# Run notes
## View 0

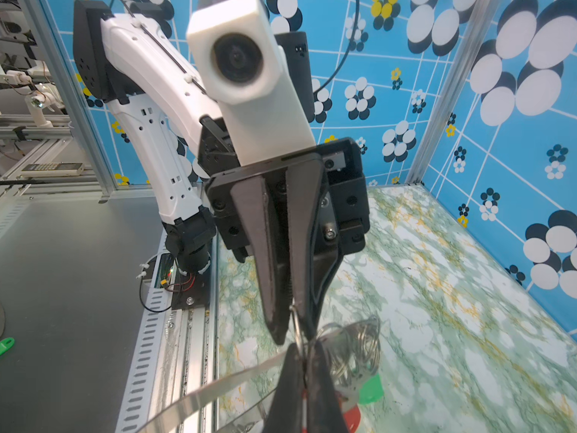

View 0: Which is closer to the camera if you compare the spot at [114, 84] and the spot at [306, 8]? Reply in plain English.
The spot at [114, 84], it seems.
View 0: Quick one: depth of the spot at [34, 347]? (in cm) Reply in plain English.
Somewhere near 44.3 centimeters.
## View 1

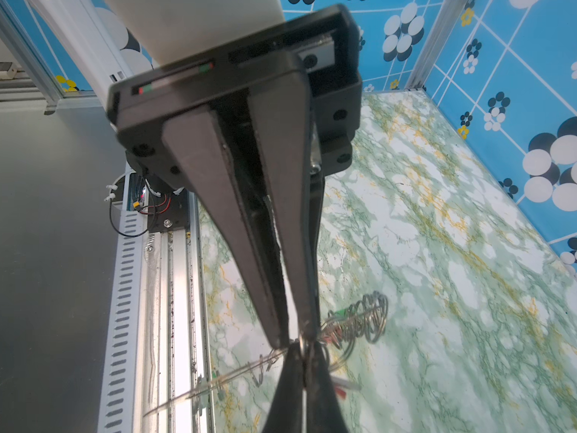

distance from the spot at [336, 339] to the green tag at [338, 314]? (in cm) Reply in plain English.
Looks like 3.7 centimeters.
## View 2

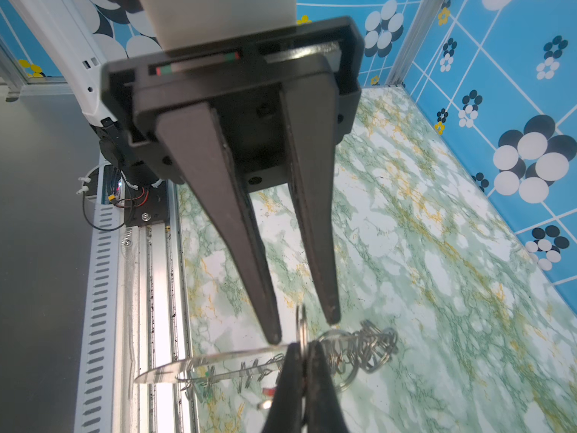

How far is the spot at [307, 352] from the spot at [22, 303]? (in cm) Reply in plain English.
Straight line: 48.6 centimeters.
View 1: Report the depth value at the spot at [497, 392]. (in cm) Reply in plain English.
Looks like 37.9 centimeters.
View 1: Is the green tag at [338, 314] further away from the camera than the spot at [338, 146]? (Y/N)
Y
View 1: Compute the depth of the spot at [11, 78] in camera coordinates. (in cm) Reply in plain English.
Roughly 63.7 centimeters from the viewpoint.
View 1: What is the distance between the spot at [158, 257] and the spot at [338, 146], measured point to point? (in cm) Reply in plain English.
Somewhere around 41.7 centimeters.
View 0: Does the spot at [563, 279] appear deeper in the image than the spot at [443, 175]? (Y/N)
N
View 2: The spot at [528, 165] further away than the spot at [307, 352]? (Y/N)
Y
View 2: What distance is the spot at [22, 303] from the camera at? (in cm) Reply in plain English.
Somewhere near 38.1 centimeters.
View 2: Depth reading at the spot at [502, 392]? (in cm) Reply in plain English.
Estimated at 39.7 centimeters.
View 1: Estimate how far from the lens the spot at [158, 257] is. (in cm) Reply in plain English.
Maybe 44.8 centimeters.
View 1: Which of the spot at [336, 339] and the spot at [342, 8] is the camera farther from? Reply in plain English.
The farther one is the spot at [336, 339].
